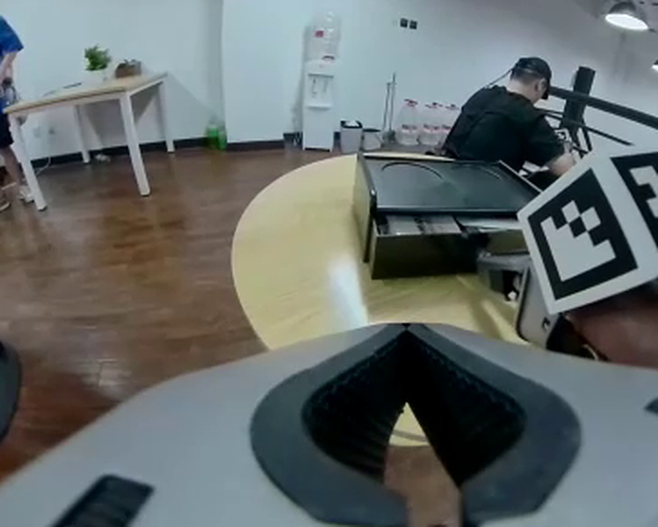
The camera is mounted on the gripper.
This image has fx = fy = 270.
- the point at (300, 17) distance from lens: 187.7 cm.
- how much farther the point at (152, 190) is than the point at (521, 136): 103.6 cm.
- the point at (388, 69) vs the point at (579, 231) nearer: The point at (579, 231).
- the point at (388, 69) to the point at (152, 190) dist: 246.0 cm.
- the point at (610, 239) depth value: 7.7 cm.
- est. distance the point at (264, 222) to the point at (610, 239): 37.3 cm.
